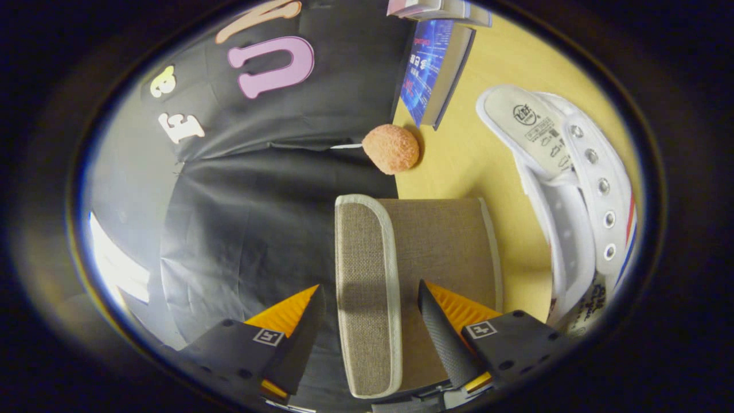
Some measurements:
1. Camera distance of the spot at [364, 163]? Answer in cm. No need to be exact.
83
2. How far off is the spot at [300, 99] from whoever took this picture? Answer in cm. No need to be exact.
59
3. What's the distance from my viewpoint to the spot at [442, 190]? Answer in cm. No need to be exact.
31
4. If I drew a straight line from the spot at [477, 248] to the spot at [234, 258], how long would it be? Answer in cm. No need to be exact.
79
5. From the camera's viewpoint, is the spot at [334, 293] closer in than the spot at [412, 226]?
no
6. is the spot at [234, 258] closer than 100 centimetres to the camera
yes
7. How far from the camera would you say the spot at [477, 248] is? Answer in cm. No need to be exact.
18
8. Length of the straight line joining the spot at [442, 190] and the spot at [334, 293]? Answer in cm. No need to be exact.
52
